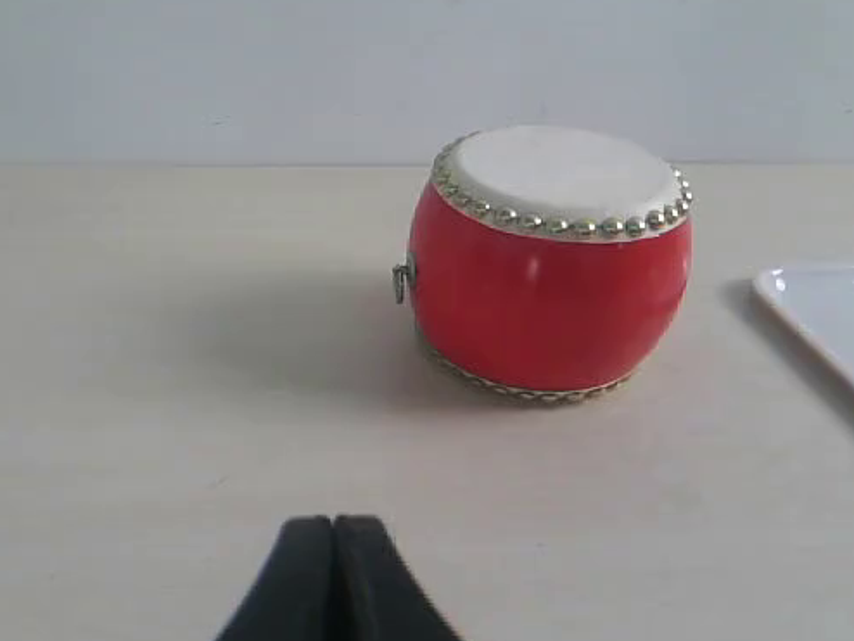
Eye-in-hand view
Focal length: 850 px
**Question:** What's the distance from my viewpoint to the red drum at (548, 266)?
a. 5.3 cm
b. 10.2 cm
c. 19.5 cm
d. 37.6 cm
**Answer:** d.

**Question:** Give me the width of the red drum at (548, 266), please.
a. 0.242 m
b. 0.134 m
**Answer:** b.

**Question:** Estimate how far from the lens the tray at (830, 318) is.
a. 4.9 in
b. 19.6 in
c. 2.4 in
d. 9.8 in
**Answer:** b.

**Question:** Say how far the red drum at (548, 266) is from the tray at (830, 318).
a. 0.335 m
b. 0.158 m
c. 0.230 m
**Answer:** c.

